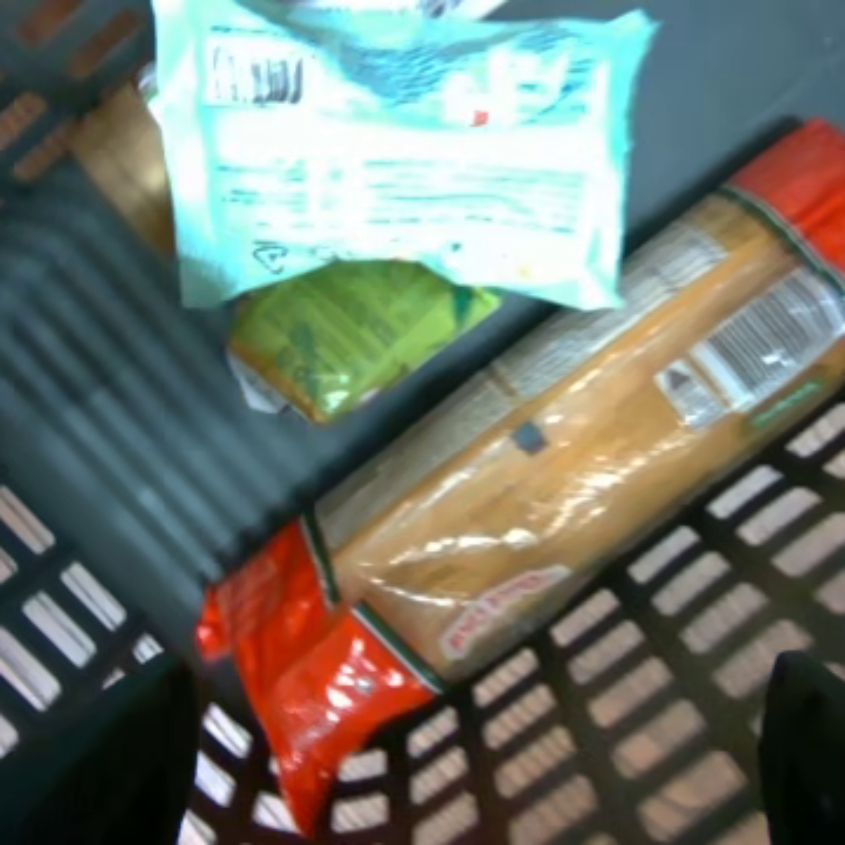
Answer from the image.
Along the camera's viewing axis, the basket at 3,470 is 26.2 centimetres out.
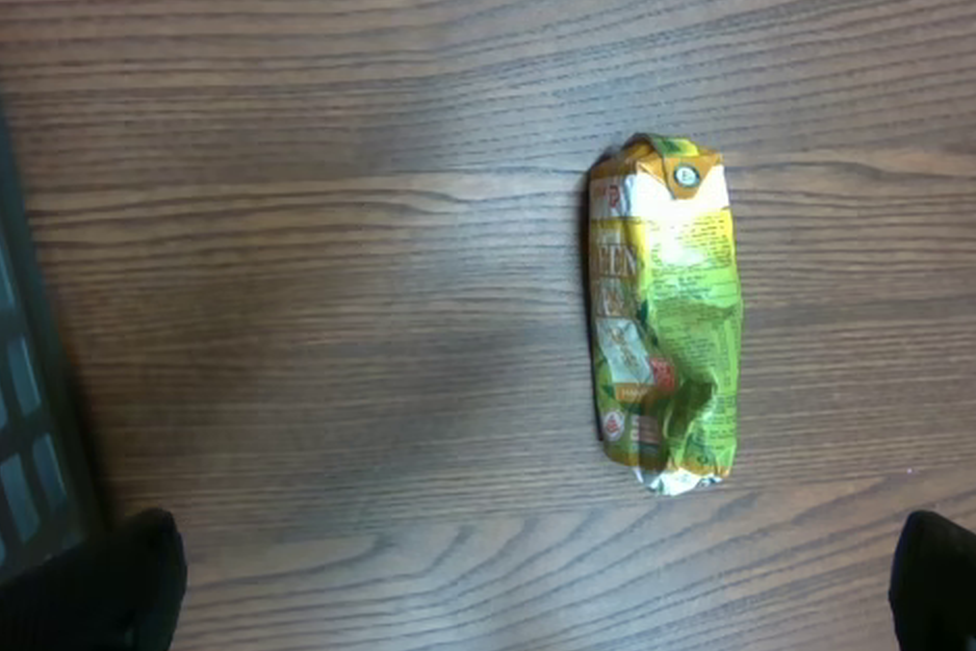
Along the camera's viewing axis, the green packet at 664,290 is 25.8 centimetres out.
